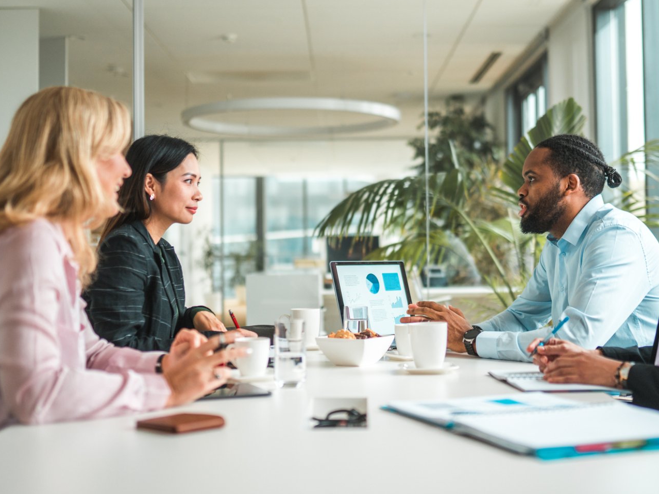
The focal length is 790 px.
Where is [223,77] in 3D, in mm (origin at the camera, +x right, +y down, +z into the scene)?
(-584, -942, 4370)

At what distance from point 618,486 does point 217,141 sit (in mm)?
3881

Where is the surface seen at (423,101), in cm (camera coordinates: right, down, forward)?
(54, -84, 446)

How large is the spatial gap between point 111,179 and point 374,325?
1.15m

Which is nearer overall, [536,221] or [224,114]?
[536,221]

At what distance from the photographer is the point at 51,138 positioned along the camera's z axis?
139 centimetres

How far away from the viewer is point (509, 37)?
16.6 ft

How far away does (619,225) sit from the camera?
7.47 ft

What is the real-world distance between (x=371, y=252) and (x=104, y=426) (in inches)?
119

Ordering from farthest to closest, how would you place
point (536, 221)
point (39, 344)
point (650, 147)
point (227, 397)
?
point (650, 147), point (536, 221), point (227, 397), point (39, 344)

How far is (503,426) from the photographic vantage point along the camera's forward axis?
1.11 m

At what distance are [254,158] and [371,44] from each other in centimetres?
94

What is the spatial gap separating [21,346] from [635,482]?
870 millimetres

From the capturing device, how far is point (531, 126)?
4.54 meters

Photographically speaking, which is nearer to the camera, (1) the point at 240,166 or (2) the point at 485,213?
(1) the point at 240,166

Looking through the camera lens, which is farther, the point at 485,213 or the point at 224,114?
the point at 485,213

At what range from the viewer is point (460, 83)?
4.74 metres

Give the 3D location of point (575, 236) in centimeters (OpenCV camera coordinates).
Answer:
(79, -3, 249)

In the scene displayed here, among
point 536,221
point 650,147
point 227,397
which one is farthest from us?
point 650,147

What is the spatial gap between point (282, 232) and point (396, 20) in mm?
1399

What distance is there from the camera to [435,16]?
4.51m

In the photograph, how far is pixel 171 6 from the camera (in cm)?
418

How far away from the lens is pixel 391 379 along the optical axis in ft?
5.58
